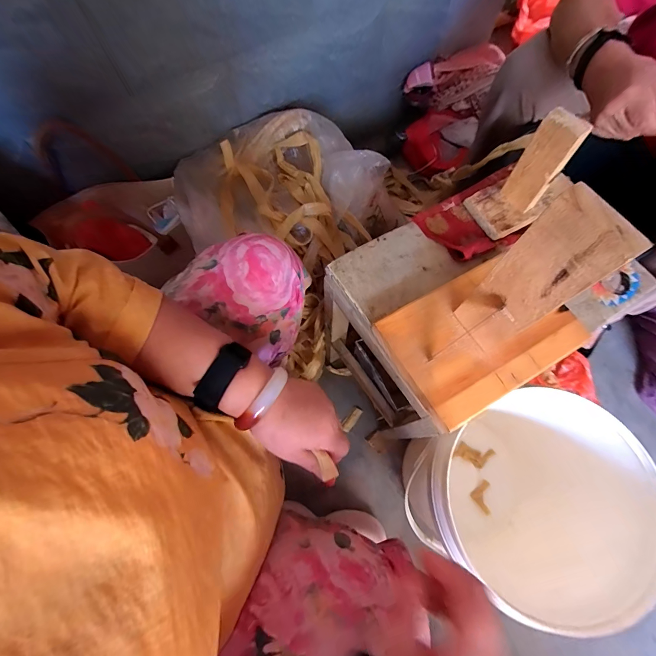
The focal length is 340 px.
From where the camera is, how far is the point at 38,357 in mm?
211

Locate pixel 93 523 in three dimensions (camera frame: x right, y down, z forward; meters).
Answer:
(-0.126, 0.105, 0.181)

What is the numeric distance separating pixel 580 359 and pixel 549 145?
0.597 metres

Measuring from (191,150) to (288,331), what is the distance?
0.619 m

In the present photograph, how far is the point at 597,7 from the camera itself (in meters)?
0.521

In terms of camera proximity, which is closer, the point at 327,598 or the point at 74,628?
the point at 74,628

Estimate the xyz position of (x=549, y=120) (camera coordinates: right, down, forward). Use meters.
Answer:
(0.233, -0.218, 0.356)

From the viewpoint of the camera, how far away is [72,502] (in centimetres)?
17.8

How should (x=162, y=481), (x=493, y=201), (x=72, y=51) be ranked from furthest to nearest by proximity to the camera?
(x=72, y=51) > (x=493, y=201) > (x=162, y=481)

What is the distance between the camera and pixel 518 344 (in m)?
0.382

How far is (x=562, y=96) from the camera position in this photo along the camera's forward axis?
61.6 centimetres

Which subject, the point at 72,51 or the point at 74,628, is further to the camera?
the point at 72,51

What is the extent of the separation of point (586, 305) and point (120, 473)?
51.8cm

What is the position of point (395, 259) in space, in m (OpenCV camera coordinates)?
(0.090, -0.091, 0.449)

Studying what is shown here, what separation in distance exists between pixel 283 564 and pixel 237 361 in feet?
0.694

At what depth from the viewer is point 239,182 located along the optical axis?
2.539 feet

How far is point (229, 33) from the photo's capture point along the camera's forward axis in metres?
0.702

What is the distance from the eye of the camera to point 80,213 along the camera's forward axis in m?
0.704

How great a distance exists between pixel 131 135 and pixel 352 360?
665 mm

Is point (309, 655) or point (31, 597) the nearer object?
point (31, 597)

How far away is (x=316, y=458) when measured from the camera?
13.16 inches

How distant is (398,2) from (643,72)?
60.2 cm

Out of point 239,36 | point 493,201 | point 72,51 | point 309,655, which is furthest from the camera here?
point 239,36
